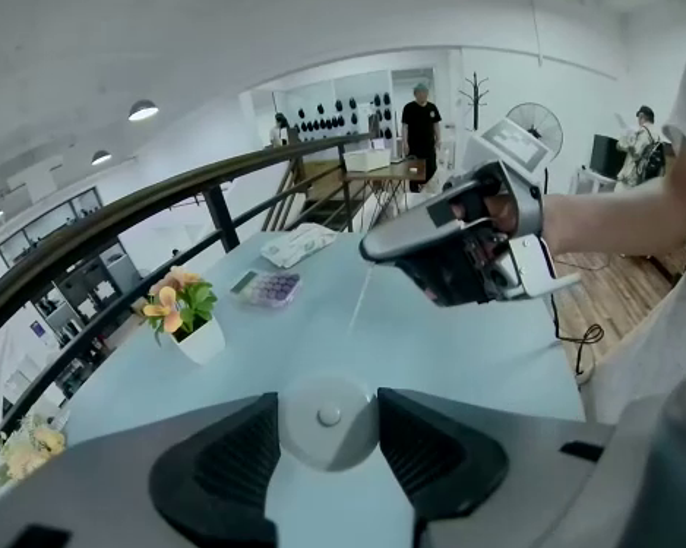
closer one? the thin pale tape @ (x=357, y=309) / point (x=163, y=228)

The thin pale tape @ (x=357, y=309).

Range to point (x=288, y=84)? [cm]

355.7 cm.

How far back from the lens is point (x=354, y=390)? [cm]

9.3 cm.

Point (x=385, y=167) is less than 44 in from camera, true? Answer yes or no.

No.

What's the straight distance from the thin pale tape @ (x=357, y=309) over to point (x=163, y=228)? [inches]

231.0 in.

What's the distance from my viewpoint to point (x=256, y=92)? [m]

3.452 m.

